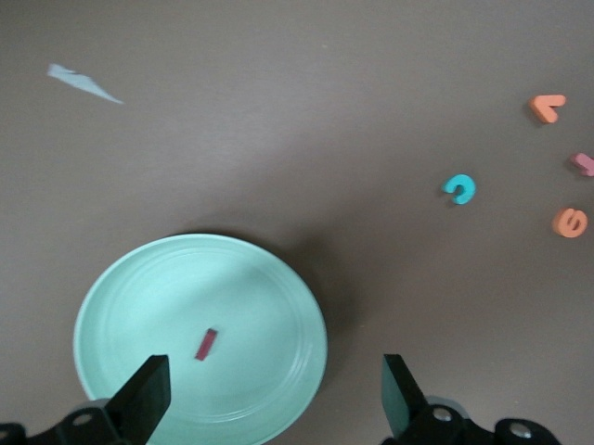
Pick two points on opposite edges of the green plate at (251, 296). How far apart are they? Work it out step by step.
True span ≈ 19.7 cm
Edge pixels: (73, 339), (327, 339)
Span in pixels = 327 − 73 = 254 px
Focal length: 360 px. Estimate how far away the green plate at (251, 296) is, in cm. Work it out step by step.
Distance from the camera = focal length × true span / span in pixels = 360 × 19.7 / 254 = 27.9 cm
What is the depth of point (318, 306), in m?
0.313
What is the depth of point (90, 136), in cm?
27.2
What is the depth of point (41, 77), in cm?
26.2
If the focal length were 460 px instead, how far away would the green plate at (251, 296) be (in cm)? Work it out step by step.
Distance from the camera = focal length × true span / span in pixels = 460 × 19.7 / 254 = 35.7 cm
